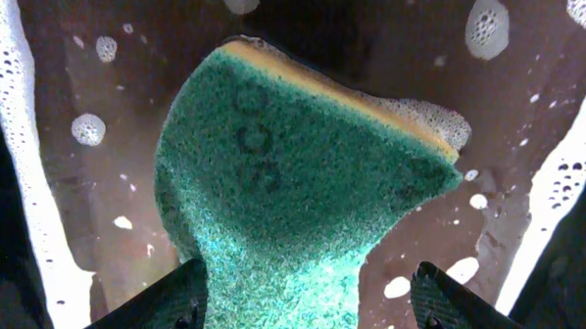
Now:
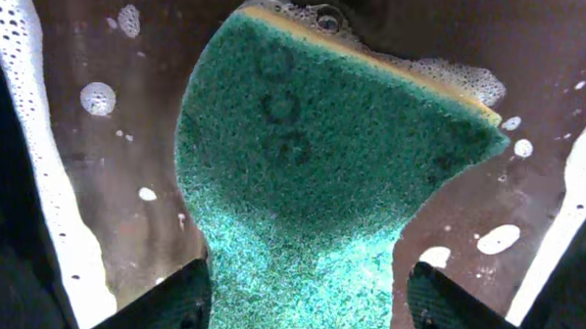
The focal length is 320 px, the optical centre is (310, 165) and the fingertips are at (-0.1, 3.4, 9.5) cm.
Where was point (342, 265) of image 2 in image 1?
[310, 288]
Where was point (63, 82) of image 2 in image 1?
[52, 116]
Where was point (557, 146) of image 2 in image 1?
[519, 176]
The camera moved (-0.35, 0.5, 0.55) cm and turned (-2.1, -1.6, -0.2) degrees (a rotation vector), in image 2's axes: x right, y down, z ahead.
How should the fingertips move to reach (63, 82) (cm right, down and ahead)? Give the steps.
Match in image 1: (52, 116)
Lens distortion: small
Corrected for the turn = (52, 116) rotated by (2.1, 1.6, 0.2) degrees = (65, 104)
Disparity in y = 104 - 82 = 22 px
Pixels from centre = 104 - 165 = -61 px
Depth = (focal length * move down - pixels from centre * move ahead) / disparity = (320 * 0.5 - (-61) * 0.55) / 22 = (160 - (-33.55)) / 22 = 193.55 / 22 = 8.8 cm
Right of the camera = (x - centre x) * depth / focal length = (63 - 310) * 8.8 / 320 = -6.8 cm
Down from the camera = (y - centre y) * depth / focal length = (82 - 165) * 8.8 / 320 = -2.3 cm
From the fingertips = (right, down, depth) - fingertips = (-6.8, -2.3, 8.8) - (-0.1, 3.4, 9.5) = (-6.7, -5.7, -0.7) cm
If I closed now, would that point be between the fingertips? no
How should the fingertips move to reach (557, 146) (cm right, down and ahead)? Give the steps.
Match in image 1: (519, 176)
Lens distortion: small
Corrected for the turn = (519, 176) rotated by (2.1, 1.6, 0.2) degrees = (532, 165)
Disparity in x = 532 - 557 = -25 px
Pixels from centre = 532 - 310 = 222 px
Depth = (focal length * move right - pixels from centre * move ahead) / disparity = (320 * (-0.35) - 222 * 0.55) / (-25) = (-112 - 122.1) / (-25) = -234.1 / (-25) = 9.4 cm
Right of the camera = (x - centre x) * depth / focal length = (557 - 310) * 9.4 / 320 = 7.3 cm
Down from the camera = (y - centre y) * depth / focal length = (146 - 165) * 9.4 / 320 = -0.6 cm
From the fingertips = (right, down, depth) - fingertips = (7.3, -0.6, 9.4) - (-0.1, 3.4, 9.5) = (7.4, -4.0, -0.1) cm
If I closed now, would that point be between the fingertips? no
